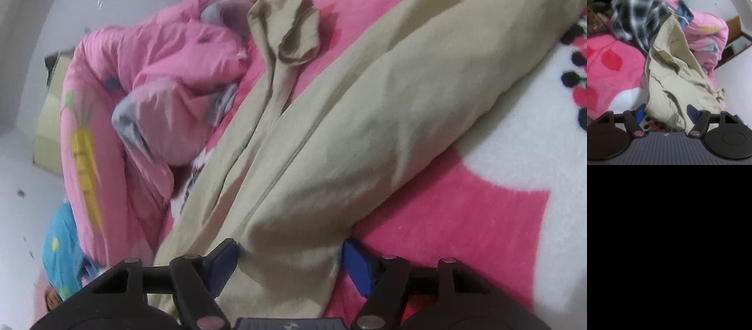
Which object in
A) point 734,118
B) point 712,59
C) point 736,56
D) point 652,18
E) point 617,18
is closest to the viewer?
point 734,118

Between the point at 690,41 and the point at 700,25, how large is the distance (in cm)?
19.1

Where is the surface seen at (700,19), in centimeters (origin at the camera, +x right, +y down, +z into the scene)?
(19.5, -39.4, 47.3)

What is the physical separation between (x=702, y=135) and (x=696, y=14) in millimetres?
621

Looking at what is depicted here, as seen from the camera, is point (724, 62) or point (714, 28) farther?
point (724, 62)

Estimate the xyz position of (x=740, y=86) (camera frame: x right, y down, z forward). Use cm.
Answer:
(141.1, 6.9, 149.4)

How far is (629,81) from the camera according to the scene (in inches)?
6.74

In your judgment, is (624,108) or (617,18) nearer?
(624,108)

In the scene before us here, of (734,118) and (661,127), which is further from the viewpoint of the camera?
(661,127)

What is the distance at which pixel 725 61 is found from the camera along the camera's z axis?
220.9cm

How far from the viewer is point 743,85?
57.29 inches

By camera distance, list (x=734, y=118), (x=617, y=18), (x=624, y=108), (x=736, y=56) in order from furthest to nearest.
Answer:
(x=736, y=56), (x=617, y=18), (x=624, y=108), (x=734, y=118)

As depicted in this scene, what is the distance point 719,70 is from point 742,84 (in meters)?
0.782

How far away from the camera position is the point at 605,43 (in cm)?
15.7

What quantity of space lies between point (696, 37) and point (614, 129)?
767mm

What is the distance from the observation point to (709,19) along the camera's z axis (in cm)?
51.6

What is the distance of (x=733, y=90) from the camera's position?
1574mm

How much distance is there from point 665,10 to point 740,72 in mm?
2095

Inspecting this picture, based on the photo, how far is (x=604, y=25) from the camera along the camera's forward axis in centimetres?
16.5

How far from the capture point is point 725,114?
0.280ft

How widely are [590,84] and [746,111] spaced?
1.832 meters

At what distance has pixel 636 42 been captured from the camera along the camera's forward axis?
219mm

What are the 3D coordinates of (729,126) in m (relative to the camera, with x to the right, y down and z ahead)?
(0.053, 0.037, 0.063)
